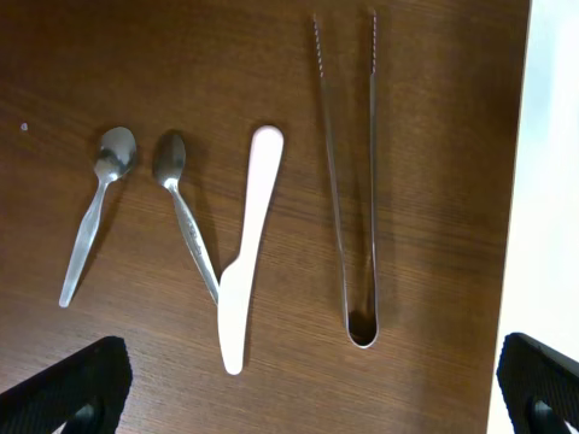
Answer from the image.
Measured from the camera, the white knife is 28cm away.
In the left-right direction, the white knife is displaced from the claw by 6cm to the left.
